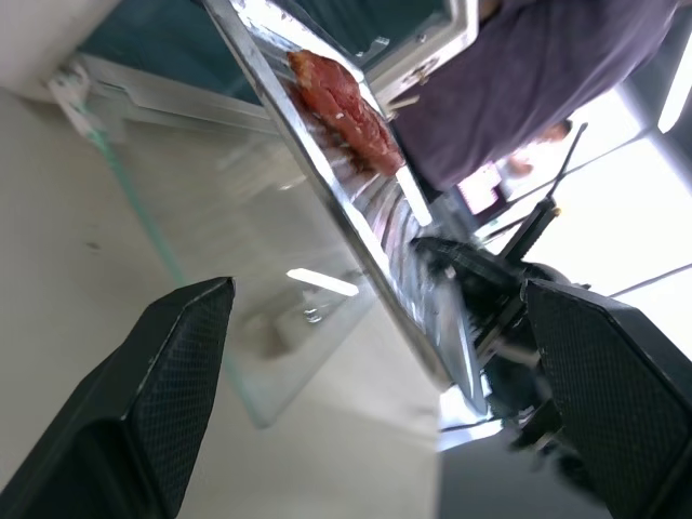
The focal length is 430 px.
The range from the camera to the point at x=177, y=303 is 8 cm.
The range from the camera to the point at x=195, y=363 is 8 cm.
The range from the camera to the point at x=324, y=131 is 18 cm.
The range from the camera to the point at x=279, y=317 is 23 cm.
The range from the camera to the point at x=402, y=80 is 39 cm.
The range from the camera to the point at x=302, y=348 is 24 cm.
